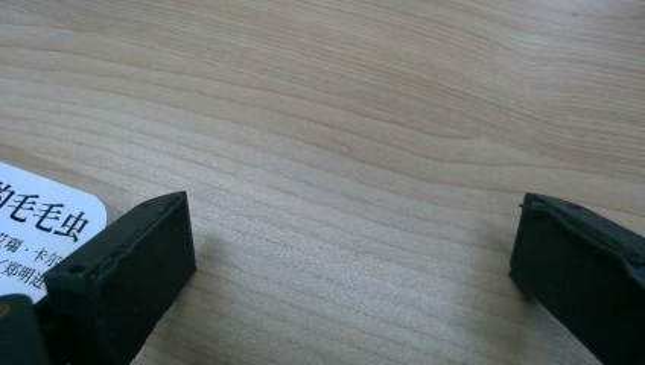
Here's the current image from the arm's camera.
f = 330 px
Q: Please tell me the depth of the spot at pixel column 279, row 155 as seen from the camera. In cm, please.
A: Approximately 11 cm.
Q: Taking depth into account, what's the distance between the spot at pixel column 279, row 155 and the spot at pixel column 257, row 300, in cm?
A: Straight line: 5 cm.
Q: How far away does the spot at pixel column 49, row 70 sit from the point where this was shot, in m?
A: Its depth is about 0.13 m.
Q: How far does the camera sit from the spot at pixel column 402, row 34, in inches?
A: It's roughly 5 in from the lens.
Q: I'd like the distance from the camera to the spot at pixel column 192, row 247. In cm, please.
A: Looks like 9 cm.
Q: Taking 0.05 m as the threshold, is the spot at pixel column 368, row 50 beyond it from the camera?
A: Yep
